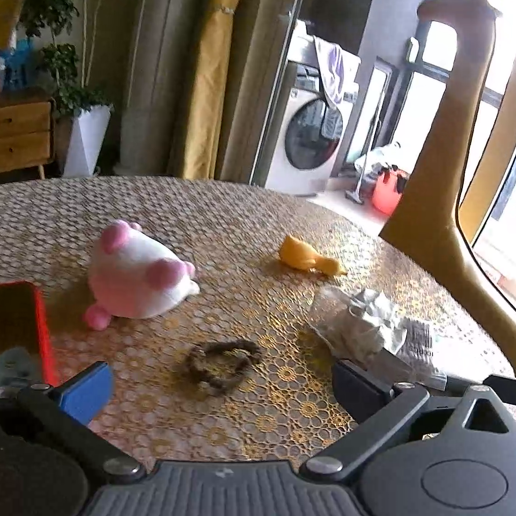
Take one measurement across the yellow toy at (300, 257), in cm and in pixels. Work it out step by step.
Physical size ≈ 9.7 cm
Edges: (280, 246), (337, 276)
Size in pixels = sqrt((337 - 280)^2 + (276 - 246)^2) = 64 px
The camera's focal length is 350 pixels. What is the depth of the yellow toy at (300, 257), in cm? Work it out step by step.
Distance from the camera = focal length * physical size / size in pixels = 350 * 9.7 / 64 = 53.0 cm
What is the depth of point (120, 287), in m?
0.320
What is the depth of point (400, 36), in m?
1.796
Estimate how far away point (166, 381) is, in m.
0.310
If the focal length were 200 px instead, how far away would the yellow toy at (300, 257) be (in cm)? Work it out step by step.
Distance from the camera = focal length * physical size / size in pixels = 200 * 9.7 / 64 = 30.3 cm
